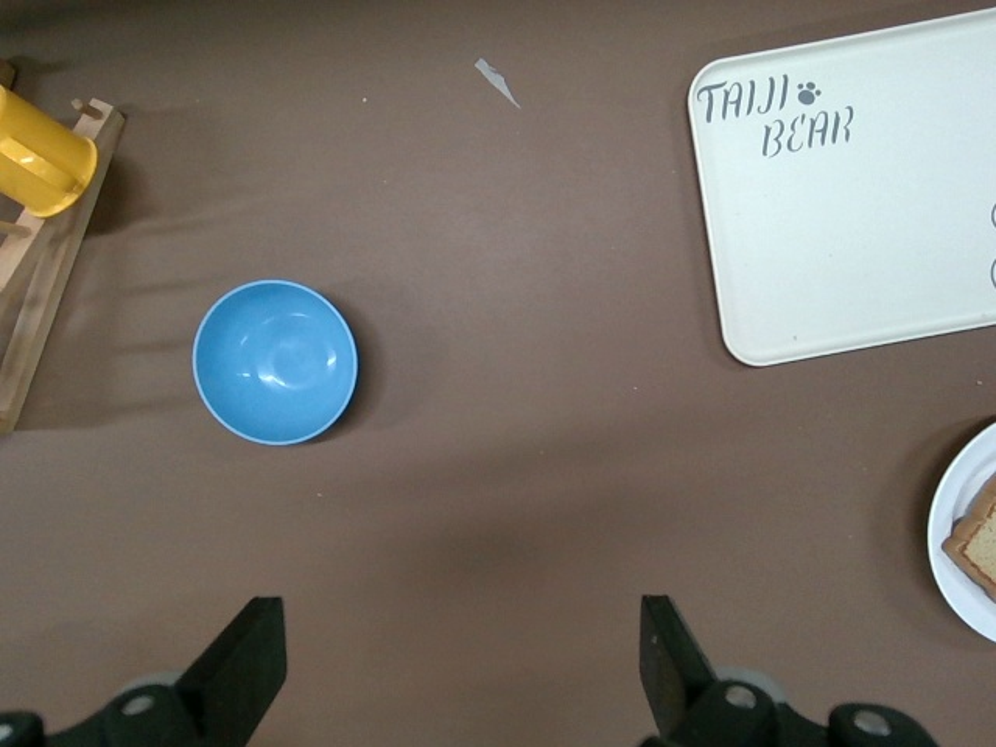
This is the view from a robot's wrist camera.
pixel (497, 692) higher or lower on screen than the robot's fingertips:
lower
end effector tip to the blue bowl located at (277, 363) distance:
413 millimeters
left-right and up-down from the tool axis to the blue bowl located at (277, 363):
left by 187 millimeters and up by 45 millimeters
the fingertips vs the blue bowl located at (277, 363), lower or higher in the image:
lower
